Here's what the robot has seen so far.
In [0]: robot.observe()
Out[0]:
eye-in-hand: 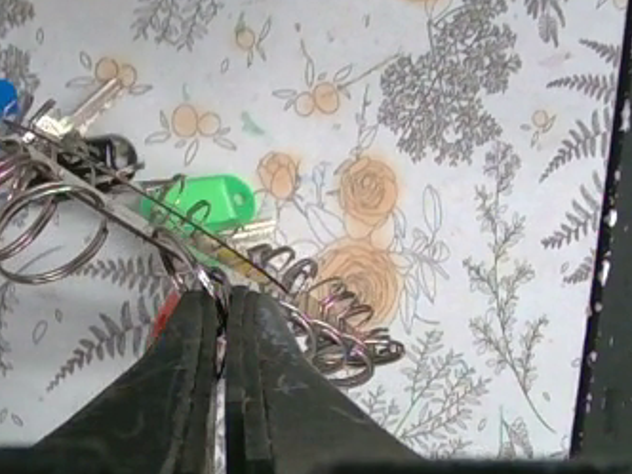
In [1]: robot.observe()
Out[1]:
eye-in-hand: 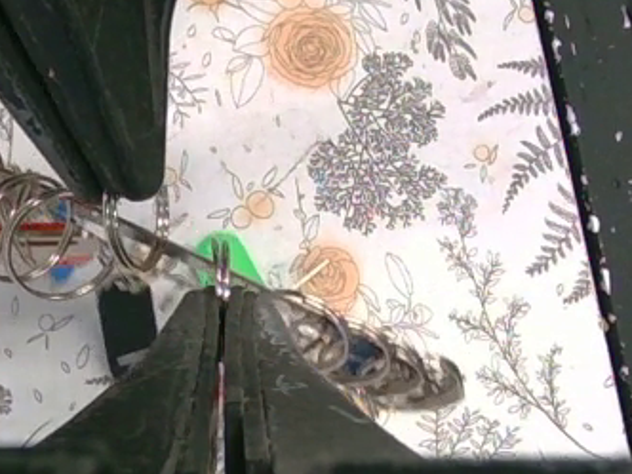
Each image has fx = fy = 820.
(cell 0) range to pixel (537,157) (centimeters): 38
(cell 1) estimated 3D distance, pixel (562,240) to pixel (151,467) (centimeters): 32
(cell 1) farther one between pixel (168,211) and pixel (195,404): pixel (168,211)
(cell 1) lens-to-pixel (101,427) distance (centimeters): 8
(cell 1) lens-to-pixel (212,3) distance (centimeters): 37
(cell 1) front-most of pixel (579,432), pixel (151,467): pixel (151,467)
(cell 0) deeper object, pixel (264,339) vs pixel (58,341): pixel (58,341)
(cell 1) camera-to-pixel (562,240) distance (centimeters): 37
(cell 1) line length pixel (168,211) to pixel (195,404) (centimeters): 26
